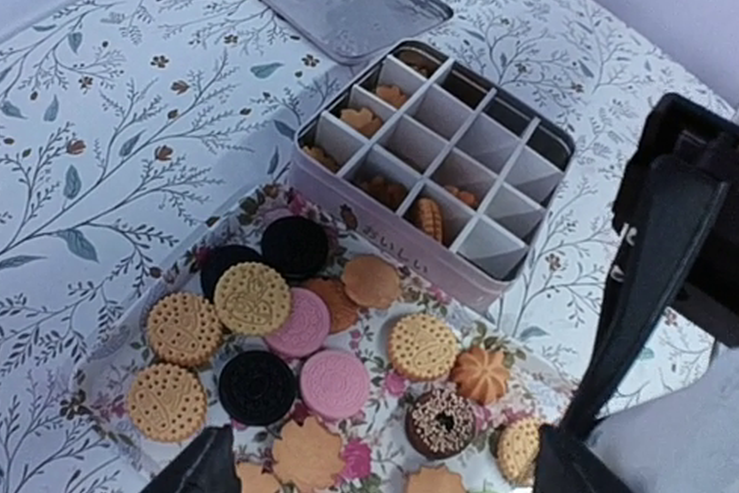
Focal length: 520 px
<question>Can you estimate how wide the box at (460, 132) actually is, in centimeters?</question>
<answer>approx. 18.4 centimeters</answer>
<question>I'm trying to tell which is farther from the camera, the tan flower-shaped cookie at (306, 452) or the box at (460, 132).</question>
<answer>the box</answer>
